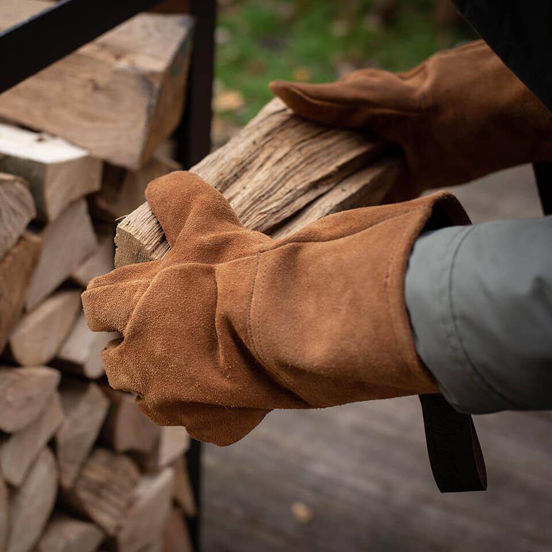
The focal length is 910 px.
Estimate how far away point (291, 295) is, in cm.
53.7
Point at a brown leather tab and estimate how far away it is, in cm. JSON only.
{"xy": [452, 446], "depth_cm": 59.3}
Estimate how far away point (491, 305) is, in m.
0.472
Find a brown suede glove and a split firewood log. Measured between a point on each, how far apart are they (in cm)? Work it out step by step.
Brown suede glove: pixel (263, 313), depth ≈ 53.3 cm
Split firewood log: pixel (278, 179), depth ≈ 69.1 cm
Offset in the image plane ≈ 9.5 cm
Depth offset = 69.1 - 53.3 = 15.8 cm
Straight-line distance = sqrt(offset in the image plane^2 + depth offset^2) = sqrt(9.5^2 + 15.8^2) = 18.4 cm
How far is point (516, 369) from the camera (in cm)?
46.9
